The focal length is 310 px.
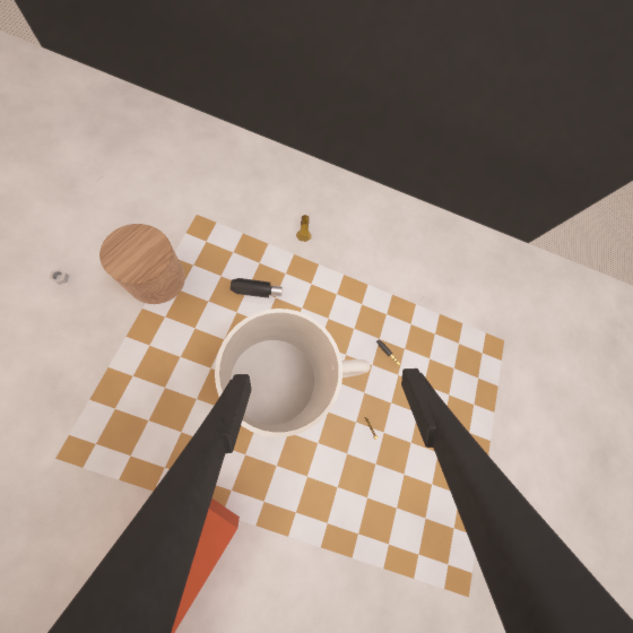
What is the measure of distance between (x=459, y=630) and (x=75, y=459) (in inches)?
15.12

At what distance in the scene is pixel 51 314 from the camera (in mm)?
301

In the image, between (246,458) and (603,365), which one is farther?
(603,365)

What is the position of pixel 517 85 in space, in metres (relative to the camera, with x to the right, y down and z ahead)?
(0.300, -0.345, 0.463)

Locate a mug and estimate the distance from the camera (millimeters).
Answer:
(284, 371), 321 millimeters

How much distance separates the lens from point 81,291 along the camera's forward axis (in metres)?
0.312

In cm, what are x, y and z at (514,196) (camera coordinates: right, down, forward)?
(40.8, -24.8, 63.8)

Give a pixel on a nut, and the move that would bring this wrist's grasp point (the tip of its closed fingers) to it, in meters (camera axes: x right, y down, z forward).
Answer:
[57, 274], offset (-0.263, -0.069, 0.176)

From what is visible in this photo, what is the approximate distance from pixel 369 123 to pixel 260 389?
0.541m

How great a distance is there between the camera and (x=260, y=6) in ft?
1.532

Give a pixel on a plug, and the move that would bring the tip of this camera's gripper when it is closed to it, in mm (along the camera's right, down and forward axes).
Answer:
(254, 287), offset (-69, -57, 193)

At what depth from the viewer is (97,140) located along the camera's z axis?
0.361 m

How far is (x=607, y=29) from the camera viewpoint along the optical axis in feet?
1.258

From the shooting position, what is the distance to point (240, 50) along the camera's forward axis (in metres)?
0.534

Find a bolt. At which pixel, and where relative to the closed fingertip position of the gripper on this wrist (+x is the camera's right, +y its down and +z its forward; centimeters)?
(304, 230), offset (-1.8, -12.8, 22.9)

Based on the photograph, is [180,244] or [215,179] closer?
[180,244]

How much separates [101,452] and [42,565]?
3.47 inches

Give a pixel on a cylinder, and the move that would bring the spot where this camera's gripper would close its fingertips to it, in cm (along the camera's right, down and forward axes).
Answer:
(142, 262), offset (-15.5, -7.4, 13.8)

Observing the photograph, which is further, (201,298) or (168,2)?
(168,2)

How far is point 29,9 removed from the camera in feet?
1.897

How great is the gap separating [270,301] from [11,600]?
31.7 cm

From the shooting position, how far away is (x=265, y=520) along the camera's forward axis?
0.284m
